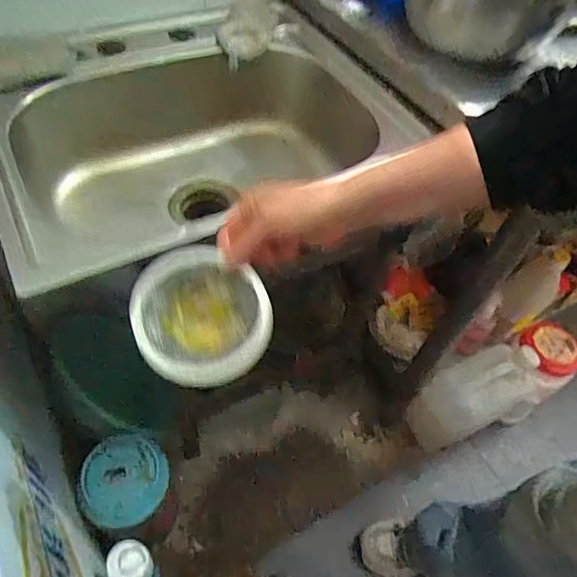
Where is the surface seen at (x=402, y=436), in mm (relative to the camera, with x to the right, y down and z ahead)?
(268, 349, 1165)

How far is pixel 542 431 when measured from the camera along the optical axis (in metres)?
1.172

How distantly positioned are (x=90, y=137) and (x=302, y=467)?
32.84 inches

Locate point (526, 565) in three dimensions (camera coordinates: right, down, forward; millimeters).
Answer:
(336, 392, 711)

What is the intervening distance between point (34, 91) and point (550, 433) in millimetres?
1249

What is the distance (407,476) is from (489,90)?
2.842 feet

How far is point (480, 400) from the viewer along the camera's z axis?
3.253 feet

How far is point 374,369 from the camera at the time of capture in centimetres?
113.6

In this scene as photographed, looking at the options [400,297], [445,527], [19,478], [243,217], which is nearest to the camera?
[243,217]

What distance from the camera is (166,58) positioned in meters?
0.671

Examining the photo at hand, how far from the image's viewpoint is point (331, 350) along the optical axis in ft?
3.637

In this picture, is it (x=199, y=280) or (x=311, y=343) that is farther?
(x=311, y=343)

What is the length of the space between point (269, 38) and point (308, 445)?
0.855m

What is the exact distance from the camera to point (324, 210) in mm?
399

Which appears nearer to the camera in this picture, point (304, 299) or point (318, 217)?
point (318, 217)

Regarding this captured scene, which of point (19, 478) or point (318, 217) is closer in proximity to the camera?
point (318, 217)

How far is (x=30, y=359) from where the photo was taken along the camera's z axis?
77.3 centimetres

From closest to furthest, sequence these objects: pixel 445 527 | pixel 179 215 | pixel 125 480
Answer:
pixel 179 215 → pixel 125 480 → pixel 445 527

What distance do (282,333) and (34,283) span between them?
68.9cm

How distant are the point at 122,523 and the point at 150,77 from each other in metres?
0.709

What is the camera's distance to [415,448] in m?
1.165

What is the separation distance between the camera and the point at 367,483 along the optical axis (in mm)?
1146

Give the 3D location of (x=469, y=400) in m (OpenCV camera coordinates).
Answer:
(0.358, 0.221, 0.982)
